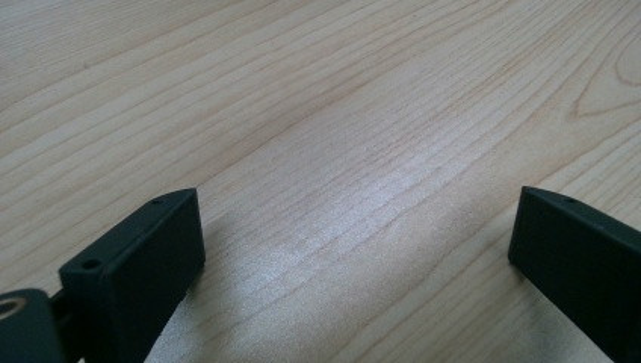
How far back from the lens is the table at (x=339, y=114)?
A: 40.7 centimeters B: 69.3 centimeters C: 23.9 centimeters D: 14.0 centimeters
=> D
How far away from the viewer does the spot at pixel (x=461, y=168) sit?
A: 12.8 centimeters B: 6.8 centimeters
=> A
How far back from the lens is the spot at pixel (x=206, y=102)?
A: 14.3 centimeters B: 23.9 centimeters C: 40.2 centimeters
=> A
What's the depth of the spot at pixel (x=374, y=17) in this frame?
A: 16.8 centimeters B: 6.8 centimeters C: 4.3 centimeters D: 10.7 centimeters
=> A
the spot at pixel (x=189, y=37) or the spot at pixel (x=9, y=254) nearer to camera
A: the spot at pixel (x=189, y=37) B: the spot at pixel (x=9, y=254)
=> B
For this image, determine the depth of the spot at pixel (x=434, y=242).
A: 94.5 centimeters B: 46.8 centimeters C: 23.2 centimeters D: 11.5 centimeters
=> D
